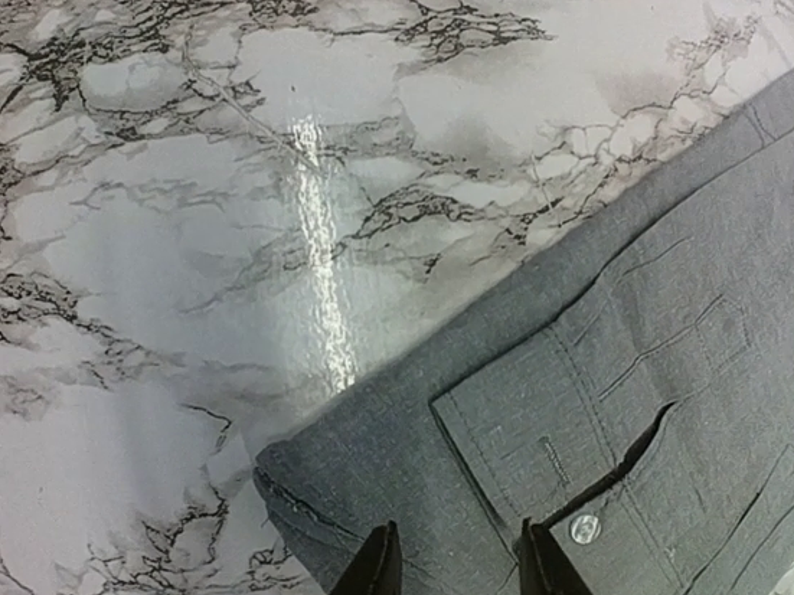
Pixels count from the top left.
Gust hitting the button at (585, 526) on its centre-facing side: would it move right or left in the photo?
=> Right.
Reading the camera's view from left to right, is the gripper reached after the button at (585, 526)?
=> No.
